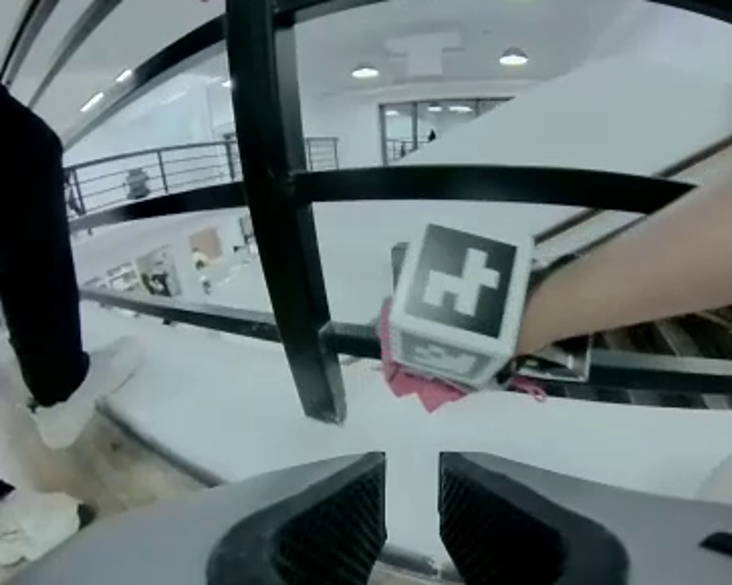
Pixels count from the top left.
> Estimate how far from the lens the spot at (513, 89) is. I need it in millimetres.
5820 mm
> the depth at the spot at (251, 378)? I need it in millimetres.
575 mm
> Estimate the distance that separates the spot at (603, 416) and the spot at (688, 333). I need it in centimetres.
143.4 cm
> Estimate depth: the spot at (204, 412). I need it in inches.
20.1 in
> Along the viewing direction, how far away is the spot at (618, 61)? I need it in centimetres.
101.7 cm
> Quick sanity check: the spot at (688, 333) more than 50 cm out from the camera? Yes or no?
yes
